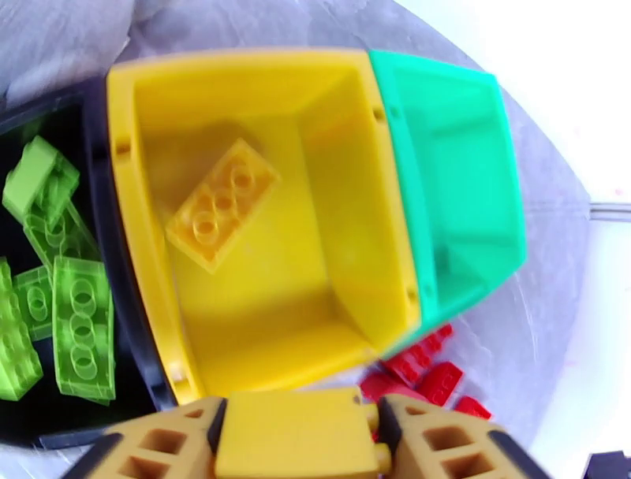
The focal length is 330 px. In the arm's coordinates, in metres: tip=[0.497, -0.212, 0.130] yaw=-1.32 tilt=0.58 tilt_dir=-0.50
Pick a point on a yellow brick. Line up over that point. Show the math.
Yellow brick: pixel (292, 441)
Where the gripper would land: (229, 314)
Error right in the picture ~ -0.016 m, ignoring height (the point only appears right of the landing spot because of the viewpoint)
Error up in the picture ~ 0.006 m, ignoring height (the point only appears below the landing spot because of the viewpoint)
Picture right, in the arm's axes = (cos(yaw), sin(yaw)) = (cos(-1.32), sin(-1.32)) = (0.248, -0.969)
Picture up, in the arm's axes = (-sin(yaw), cos(yaw)) = (0.969, 0.248)
Move = error right * picture right + error up * picture up = -0.016 * (0.248, -0.969) + 0.006 * (0.969, 0.248) = (0.002, 0.017) m
Target = tip + move = (0.497, -0.212) + (0.002, 0.017) = (0.499, -0.195) m
Length of the move = sqrt(0.002**2 + 0.017**2) = 0.017 m
Lined up already (within 0.02 m)? 0.017 < 0.02, so yes
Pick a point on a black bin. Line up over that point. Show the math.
Black bin: pixel (119, 260)
Where the gripper would land: (229, 314)
Error right in the picture ~ -0.055 m
Error up in the picture ~ 0.042 m
Picture right, in the arm's axes = (cos(yaw), sin(yaw)) = (cos(-1.32), sin(-1.32)) = (0.248, -0.969)
Picture up, in the arm's axes = (-sin(yaw), cos(yaw)) = (0.969, 0.248)
Move = error right * picture right + error up * picture up = -0.055 * (0.248, -0.969) + 0.042 * (0.969, 0.248) = (0.027, 0.064) m
Target = tip + move = (0.497, -0.212) + (0.027, 0.064) = (0.524, -0.148) m
Length of the move = sqrt(0.027**2 + 0.064**2) = 0.069 m
Lined up already (within 0.02 m)? 0.069 >= 0.02, so no
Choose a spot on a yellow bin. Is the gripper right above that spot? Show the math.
Yellow bin: pixel (347, 235)
Where the gripper would land: (229, 314)
Error right in the picture ~ 0.061 m
Error up in the picture ~ 0.048 m
Picture right, in the arm's axes = (cos(yaw), sin(yaw)) = (cos(-1.32), sin(-1.32)) = (0.248, -0.969)
Picture up, in the arm's axes = (-sin(yaw), cos(yaw)) = (0.969, 0.248)
Move = error right * picture right + error up * picture up = 0.061 * (0.248, -0.969) + 0.048 * (0.969, 0.248) = (0.062, -0.047) m
Target = tip + move = (0.497, -0.212) + (0.062, -0.047) = (0.559, -0.259) m
Length of the move = sqrt(0.062**2 + (-0.047)**2) = 0.078 m
Lined up (within 0.02 m)? 0.078 >= 0.02, so no
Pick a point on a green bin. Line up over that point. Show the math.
Green bin: pixel (458, 189)
Where the gripper would land: (229, 314)
Error right in the picture ~ 0.176 m
Error up in the picture ~ 0.085 m
Picture right, in the arm's axes = (cos(yaw), sin(yaw)) = (cos(-1.32), sin(-1.32)) = (0.248, -0.969)
Picture up, in the arm's axes = (-sin(yaw), cos(yaw)) = (0.969, 0.248)
Move = error right * picture right + error up * picture up = 0.176 * (0.248, -0.969) + 0.085 * (0.969, 0.248) = (0.126, -0.149) m
Target = tip + move = (0.497, -0.212) + (0.126, -0.149) = (0.623, -0.361) m
Length of the move = sqrt(0.126**2 + (-0.149)**2) = 0.195 m
Lined up already (within 0.02 m)? 0.195 >= 0.02, so no
